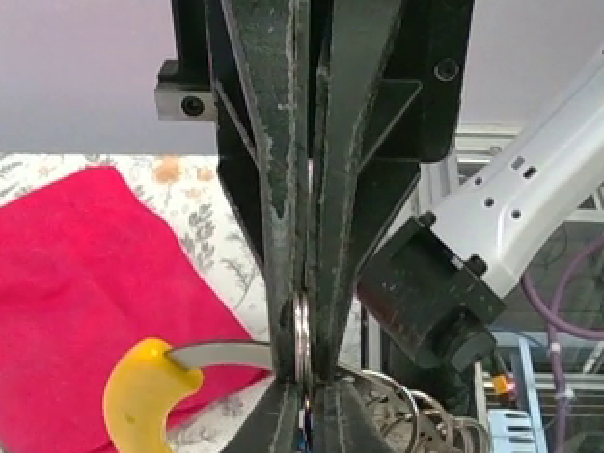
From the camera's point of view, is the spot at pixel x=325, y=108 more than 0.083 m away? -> Yes
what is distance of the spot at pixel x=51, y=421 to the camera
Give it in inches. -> 20.8 in
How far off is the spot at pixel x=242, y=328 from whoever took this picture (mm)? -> 604 mm
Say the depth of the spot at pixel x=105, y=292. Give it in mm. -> 610 mm
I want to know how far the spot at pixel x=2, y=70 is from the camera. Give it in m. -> 0.772 m
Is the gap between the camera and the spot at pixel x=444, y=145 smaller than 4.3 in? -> No
